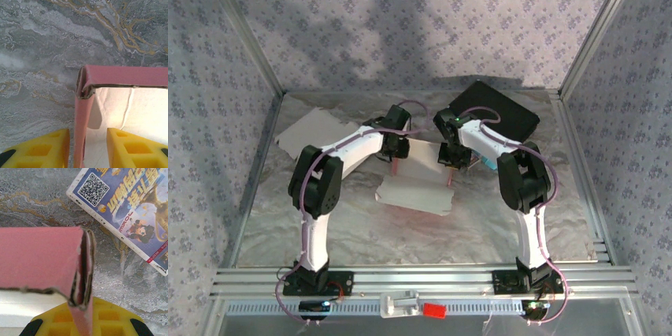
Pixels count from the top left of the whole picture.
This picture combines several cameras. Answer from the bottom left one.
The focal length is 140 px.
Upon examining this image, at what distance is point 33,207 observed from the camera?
10.2 cm

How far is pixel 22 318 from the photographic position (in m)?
0.133

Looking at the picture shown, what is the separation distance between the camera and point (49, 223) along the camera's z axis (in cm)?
10.6

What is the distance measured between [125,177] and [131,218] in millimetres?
23

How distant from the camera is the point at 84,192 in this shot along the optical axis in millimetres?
80

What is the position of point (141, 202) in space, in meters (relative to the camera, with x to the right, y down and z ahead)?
(0.034, -0.030, 0.080)

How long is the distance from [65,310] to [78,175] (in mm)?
75

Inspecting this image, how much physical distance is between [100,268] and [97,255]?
12 millimetres

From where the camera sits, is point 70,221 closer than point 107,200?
No

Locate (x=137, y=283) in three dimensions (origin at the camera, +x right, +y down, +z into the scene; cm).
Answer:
(4.8, 2.8, 12.1)

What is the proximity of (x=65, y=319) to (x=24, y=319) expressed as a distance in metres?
0.085

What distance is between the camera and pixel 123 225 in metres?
0.085

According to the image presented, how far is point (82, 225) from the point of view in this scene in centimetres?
10.5

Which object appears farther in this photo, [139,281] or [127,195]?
[139,281]

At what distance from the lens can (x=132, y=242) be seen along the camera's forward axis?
8.9cm

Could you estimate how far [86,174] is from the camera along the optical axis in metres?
0.077
